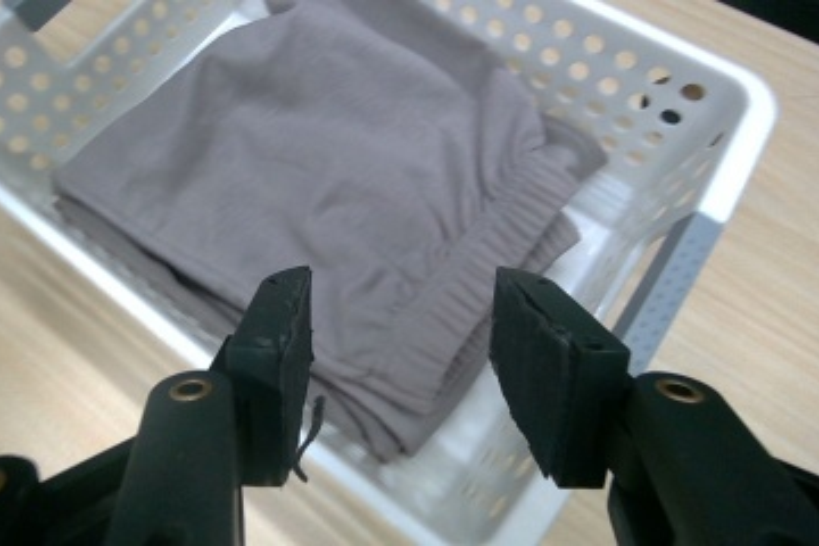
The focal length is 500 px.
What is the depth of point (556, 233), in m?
0.228
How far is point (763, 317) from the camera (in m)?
0.241
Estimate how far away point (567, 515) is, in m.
0.217
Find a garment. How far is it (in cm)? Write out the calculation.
Pixel: (331, 169)
Opposite edges: (231, 321), (450, 33)
Size in the image = √((450 - 231)² + (321 - 33)²) = 362 px
Actual size ≈ 18.2 cm
Depth = focal length × actual size / size in the image = 500 × 18.2 / 362 = 25.1 cm
